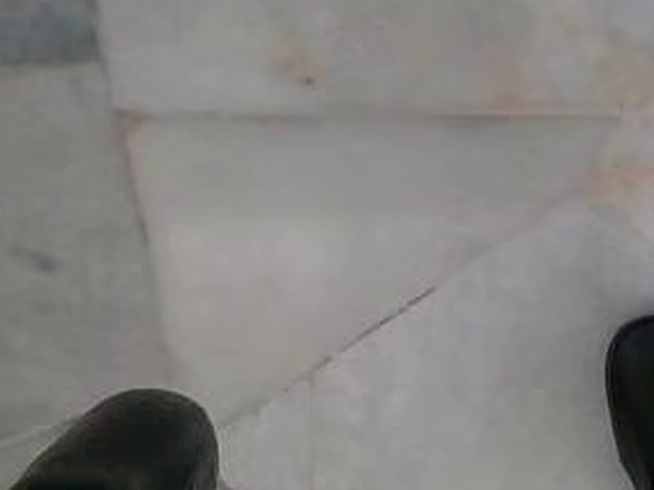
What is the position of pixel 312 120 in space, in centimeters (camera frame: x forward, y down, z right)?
(64.9, -8.3, -0.9)

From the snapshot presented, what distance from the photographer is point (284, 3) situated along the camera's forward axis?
0.652 metres

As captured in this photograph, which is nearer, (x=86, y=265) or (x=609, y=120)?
(x=609, y=120)

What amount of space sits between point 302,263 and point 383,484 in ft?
0.535

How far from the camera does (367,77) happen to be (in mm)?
639

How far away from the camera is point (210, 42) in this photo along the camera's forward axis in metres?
0.665

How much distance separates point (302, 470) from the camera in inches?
25.68

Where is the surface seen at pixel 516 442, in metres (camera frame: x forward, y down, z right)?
(0.613, 0.133, 0.128)

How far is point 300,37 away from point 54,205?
214 millimetres

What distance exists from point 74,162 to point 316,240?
0.601ft

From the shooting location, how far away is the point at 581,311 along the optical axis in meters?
0.605

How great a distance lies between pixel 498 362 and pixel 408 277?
0.084 meters

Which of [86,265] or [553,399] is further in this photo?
[86,265]

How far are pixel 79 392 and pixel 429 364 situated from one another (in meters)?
0.259

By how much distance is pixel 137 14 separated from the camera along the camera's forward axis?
0.677m

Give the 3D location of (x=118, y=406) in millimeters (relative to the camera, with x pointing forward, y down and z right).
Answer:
(94, 16, -21)

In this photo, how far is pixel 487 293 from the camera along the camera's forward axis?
0.620 meters

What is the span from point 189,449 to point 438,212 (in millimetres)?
544

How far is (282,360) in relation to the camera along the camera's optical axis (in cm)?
65.6

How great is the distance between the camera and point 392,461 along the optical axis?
2.083ft
